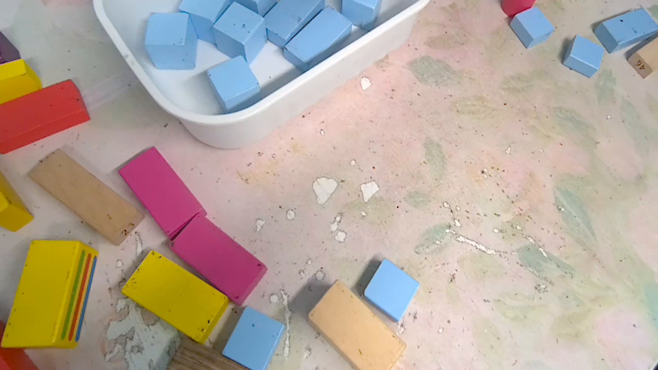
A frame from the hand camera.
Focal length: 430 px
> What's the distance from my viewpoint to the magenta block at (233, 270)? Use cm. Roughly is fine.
The camera is 28 cm from the magenta block at (233, 270).
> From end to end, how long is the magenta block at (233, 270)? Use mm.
About 61 mm.
